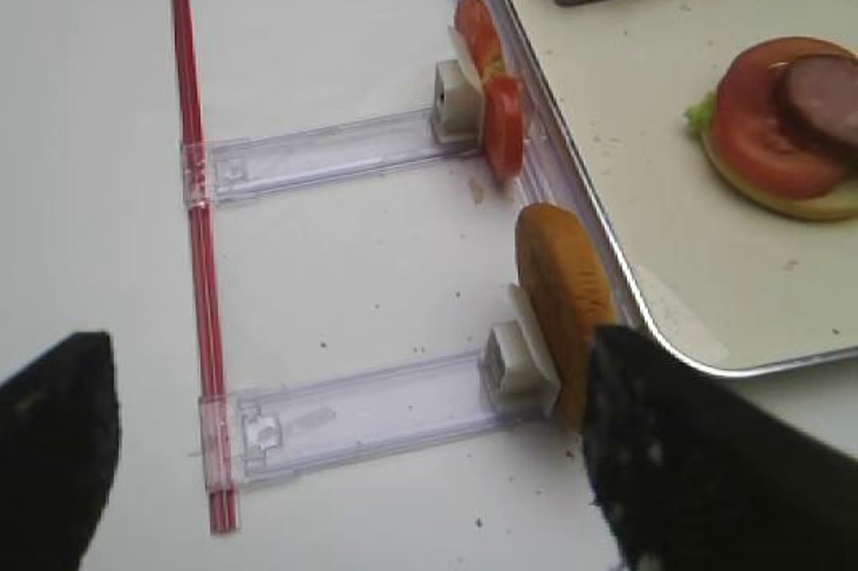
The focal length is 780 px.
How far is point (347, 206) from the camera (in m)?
0.392
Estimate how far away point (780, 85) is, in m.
0.366
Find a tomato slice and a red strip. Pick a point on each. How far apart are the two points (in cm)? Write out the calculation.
Tomato slice: pixel (502, 90), depth ≈ 35.2 cm
Red strip: pixel (207, 311), depth ≈ 36.5 cm
Difference in the image plane ≈ 16.8 cm
Depth difference = 36.5 − 35.2 = 1.3 cm
Distance = √(difference in the image plane² + depth difference²) = √(16.8² + 1.3²) = 16.9 cm
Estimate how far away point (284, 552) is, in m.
0.305
